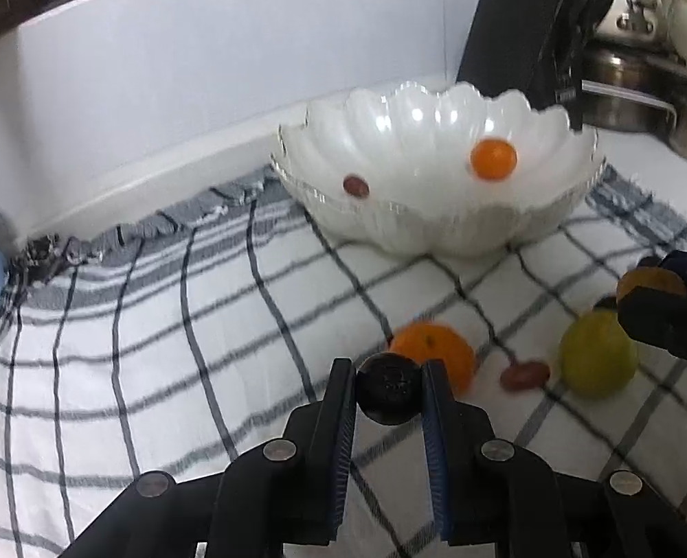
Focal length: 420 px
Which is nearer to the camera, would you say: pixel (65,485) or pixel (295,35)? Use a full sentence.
In the depth comparison of pixel (65,485) and pixel (295,35), the closer one is pixel (65,485).
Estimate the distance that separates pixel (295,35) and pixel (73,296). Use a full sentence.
Measured point to point, pixel (295,35) and pixel (73,296) are 34.9 centimetres apart.
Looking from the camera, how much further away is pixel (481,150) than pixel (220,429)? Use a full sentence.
The offset in depth of pixel (481,150) relative to pixel (220,429) is 14.3 centimetres.
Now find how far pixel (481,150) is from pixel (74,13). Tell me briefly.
Straight-line distance, pixel (74,13) to pixel (481,150): 41.8 centimetres.
